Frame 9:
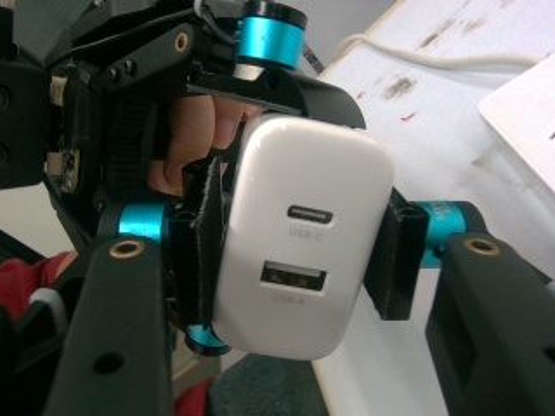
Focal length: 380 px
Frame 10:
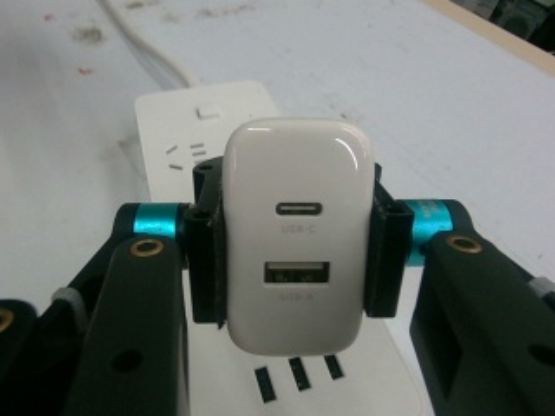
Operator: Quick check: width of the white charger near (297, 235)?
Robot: ~3.4 cm
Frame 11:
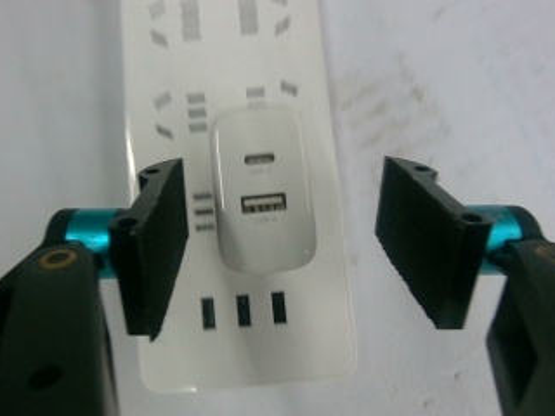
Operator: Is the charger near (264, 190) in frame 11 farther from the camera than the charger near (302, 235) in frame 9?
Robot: yep
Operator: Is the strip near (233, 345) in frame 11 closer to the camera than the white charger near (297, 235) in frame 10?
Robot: nope
